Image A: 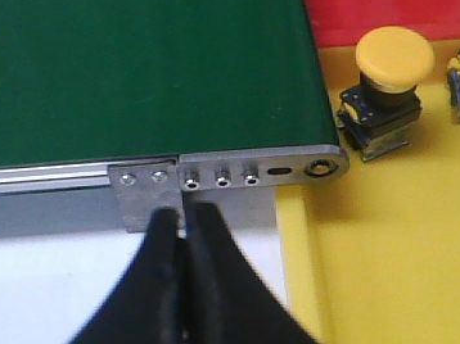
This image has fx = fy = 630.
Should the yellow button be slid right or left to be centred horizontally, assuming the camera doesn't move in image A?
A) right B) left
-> B)
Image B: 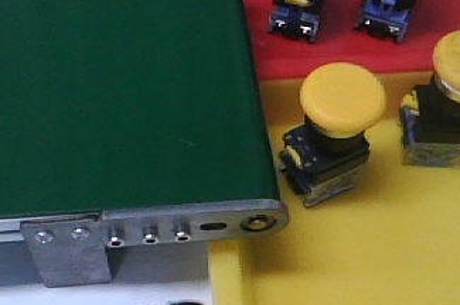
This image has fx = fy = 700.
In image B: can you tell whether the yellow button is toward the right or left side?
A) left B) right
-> B)
